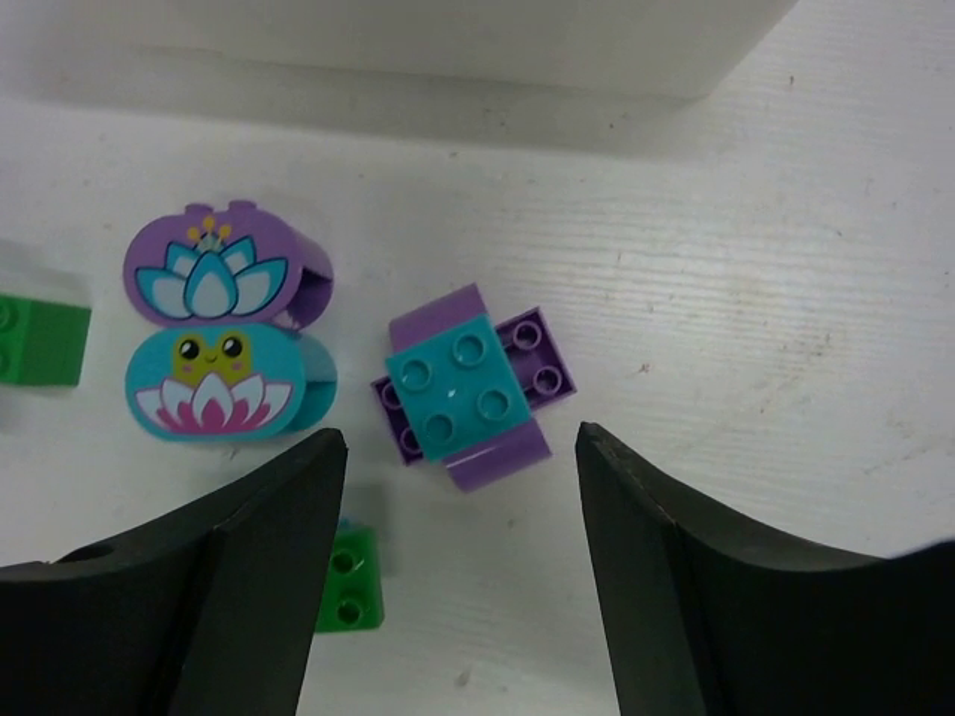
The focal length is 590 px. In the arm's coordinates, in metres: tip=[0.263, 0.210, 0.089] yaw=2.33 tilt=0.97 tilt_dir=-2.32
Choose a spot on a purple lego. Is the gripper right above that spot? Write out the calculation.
Purple lego: pixel (518, 448)
Going straight down, the gripper lands at: (464, 437)
Error right in the picture ≈ 0.013 m
Error up in the picture ≈ -0.004 m
Picture right, in the arm's axes = (cos(yaw), sin(yaw)) = (cos(2.33), sin(2.33)) = (-0.688, 0.725)
Picture up, in the arm's axes = (-sin(yaw), cos(yaw)) = (-0.725, -0.688)
Move = error right × picture right + error up × picture up = 0.013 × (-0.688, 0.725) + (-0.004) × (-0.725, -0.688) = (-0.006, 0.012) m
New position = tip + move = (0.263, 0.210) + (-0.006, 0.012) = (0.257, 0.222) m
Distance to move = √((-0.006)² + 0.012²) = 0.013 m
Lined up (within 0.02 m)? 0.013 < 0.02, so yes
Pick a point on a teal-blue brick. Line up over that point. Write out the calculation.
Teal-blue brick: pixel (463, 399)
Going straight down, the gripper lands at: (464, 437)
Error right in the picture ≈ 0.000 m
Error up in the picture ≈ 0.010 m
Picture right, in the arm's axes = (cos(yaw), sin(yaw)) = (cos(2.33), sin(2.33)) = (-0.688, 0.725)
Picture up, in the arm's axes = (-sin(yaw), cos(yaw)) = (-0.725, -0.688)
Move = error right × picture right + error up × picture up = 0.000 × (-0.688, 0.725) + 0.010 × (-0.725, -0.688) = (-0.007, -0.007) m
New position = tip + move = (0.263, 0.210) + (-0.007, -0.007) = (0.256, 0.203) m
Distance to move = √((-0.007)² + (-0.007)²) = 0.010 m
Lined up before moving (within 0.02 m)? 0.010 < 0.02, so yes
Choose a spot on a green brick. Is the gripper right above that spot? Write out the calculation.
Green brick: pixel (41, 334)
Going straight down, the gripper lands at: (464, 437)
Error right in the picture ≈ -0.158 m
Error up in the picture ≈ 0.037 m
Picture right, in the arm's axes = (cos(yaw), sin(yaw)) = (cos(2.33), sin(2.33)) = (-0.688, 0.725)
Picture up, in the arm's axes = (-sin(yaw), cos(yaw)) = (-0.725, -0.688)
Move = error right × picture right + error up × picture up = -0.158 × (-0.688, 0.725) + 0.037 × (-0.725, -0.688) = (0.082, -0.140) m
New position = tip + move = (0.263, 0.210) + (0.082, -0.140) = (0.345, 0.070) m
Distance to move = √(0.082² + (-0.140)²) = 0.162 m
Lined up (within 0.02 m)? 0.162 ≥ 0.02, so no
